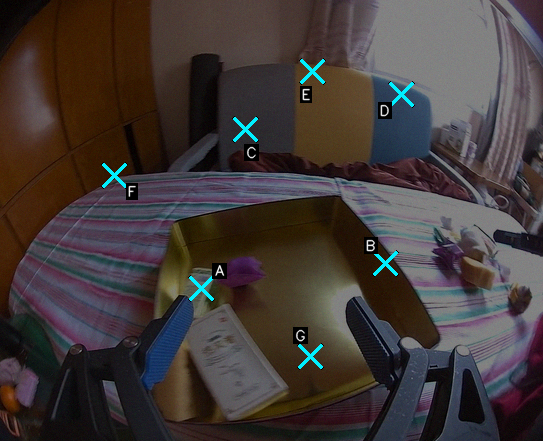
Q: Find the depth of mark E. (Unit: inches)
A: approx. 32.6 in
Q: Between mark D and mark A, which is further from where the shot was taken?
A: mark D
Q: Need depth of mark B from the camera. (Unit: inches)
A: approx. 9.5 in
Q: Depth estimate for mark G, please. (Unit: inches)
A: approx. 7.5 in
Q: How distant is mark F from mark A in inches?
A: approx. 38.3 in
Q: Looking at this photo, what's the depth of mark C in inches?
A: approx. 37.9 in
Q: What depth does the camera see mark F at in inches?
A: approx. 32.8 in
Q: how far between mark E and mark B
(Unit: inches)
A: approx. 38.3 in
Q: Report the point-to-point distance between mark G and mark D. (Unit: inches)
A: approx. 46.3 in
